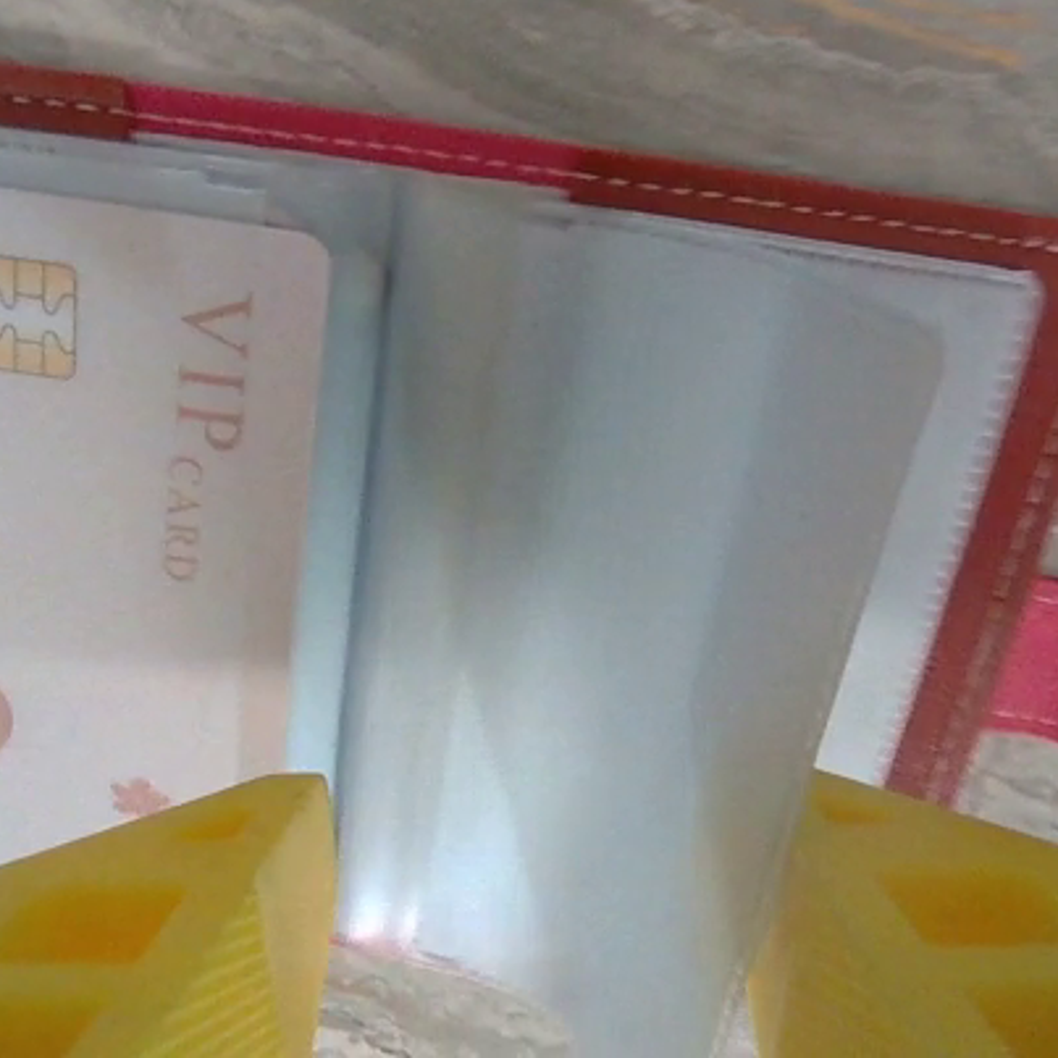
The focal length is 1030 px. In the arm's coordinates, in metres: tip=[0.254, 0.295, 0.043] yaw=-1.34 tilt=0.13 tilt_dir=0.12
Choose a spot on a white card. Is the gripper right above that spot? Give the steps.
White card: pixel (24, 408)
Spot straight below the gripper: (528, 710)
Error right in the image: about -0.047 m
Error up in the image: about 0.036 m
Image right, in the arm's axes = (cos(yaw), sin(yaw)) = (cos(-1.34), sin(-1.34)) = (0.229, -0.973)
Image up, in the arm's axes = (-sin(yaw), cos(yaw)) = (0.973, 0.229)
Move = error right * image right + error up * image up = -0.047 * (0.229, -0.973) + 0.036 * (0.973, 0.229) = (0.024, 0.054) m
Target = tip + move = (0.254, 0.295) + (0.024, 0.054) = (0.278, 0.349) m
Length of the move = sqrt(0.024^2 + 0.054^2) = 0.059 m
Lined up (within 0.02 m)? 0.059 >= 0.02, so no
